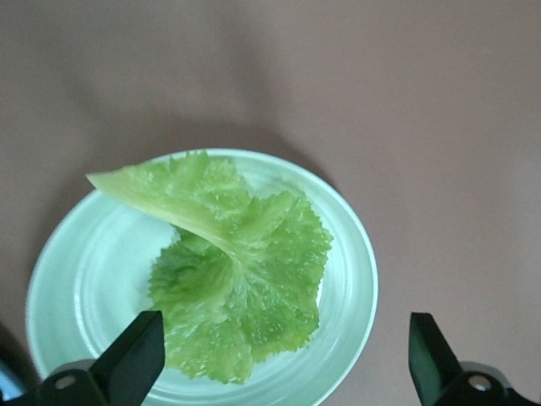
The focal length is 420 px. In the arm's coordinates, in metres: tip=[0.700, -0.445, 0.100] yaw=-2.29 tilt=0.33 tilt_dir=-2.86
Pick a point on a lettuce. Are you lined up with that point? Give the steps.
Lettuce: at (234, 285)
Spot straight below the gripper: (256, 253)
Offset right in the picture ≈ -0.014 m
Offset up in the picture ≈ -0.018 m
Picture right, in the arm's axes = (cos(yaw), sin(yaw)) = (cos(-2.29), sin(-2.29)) = (-0.659, -0.752)
Picture up, in the arm's axes = (-sin(yaw), cos(yaw)) = (0.752, -0.659)
Move = offset right * picture right + offset up * picture up = -0.014 * (-0.659, -0.752) + (-0.018) * (0.752, -0.659) = (-0.004, 0.022) m
Goal = tip + move = (0.700, -0.445) + (-0.004, 0.022) = (0.696, -0.423) m
Distance to move = sqrt((-0.004)^2 + 0.022^2) = 0.022 m
Lined up (within 0.02 m)? 0.022 >= 0.02, so no
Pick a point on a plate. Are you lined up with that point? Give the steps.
Plate: at (89, 278)
Spot straight below the gripper: (256, 253)
Offset right in the picture ≈ -0.091 m
Offset up in the picture ≈ -0.010 m
Picture right, in the arm's axes = (cos(yaw), sin(yaw)) = (cos(-2.29), sin(-2.29)) = (-0.659, -0.752)
Picture up, in the arm's axes = (-sin(yaw), cos(yaw)) = (0.752, -0.659)
Move = offset right * picture right + offset up * picture up = -0.091 * (-0.659, -0.752) + (-0.010) * (0.752, -0.659) = (0.052, 0.075) m
Goal = tip + move = (0.700, -0.445) + (0.052, 0.075) = (0.752, -0.370) m
Distance to move = sqrt(0.052^2 + 0.075^2) = 0.091 m
Lined up (within 0.02 m)? 0.091 >= 0.02, so no
